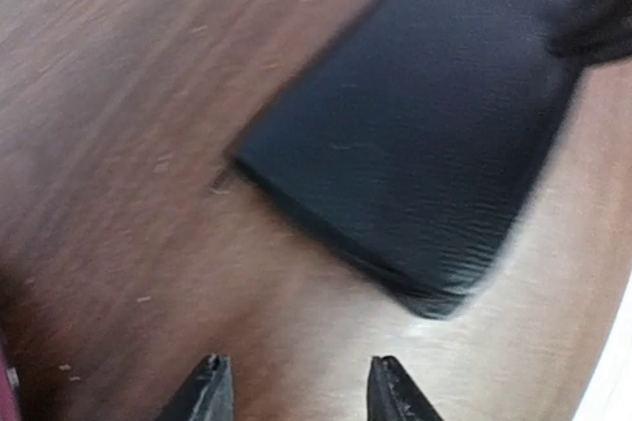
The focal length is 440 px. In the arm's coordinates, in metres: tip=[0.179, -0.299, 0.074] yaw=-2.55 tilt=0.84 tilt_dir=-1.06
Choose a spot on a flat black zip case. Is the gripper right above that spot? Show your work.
Flat black zip case: at (428, 125)
Where the gripper would land: (285, 359)
Offset right in the image ~ 0.052 m
Offset up in the image ~ 0.085 m
Image right, in the arm's axes = (cos(yaw), sin(yaw)) = (cos(-2.55), sin(-2.55)) = (-0.830, -0.558)
Image up, in the arm's axes = (-sin(yaw), cos(yaw)) = (0.558, -0.830)
Move = offset right * image right + offset up * image up = 0.052 * (-0.830, -0.558) + 0.085 * (0.558, -0.830) = (0.004, -0.100) m
New position = tip + move = (0.179, -0.299) + (0.004, -0.100) = (0.183, -0.399) m
Distance to move = sqrt(0.004**2 + (-0.100)**2) = 0.100 m
Lined up (within 0.02 m)? 0.100 >= 0.02, so no
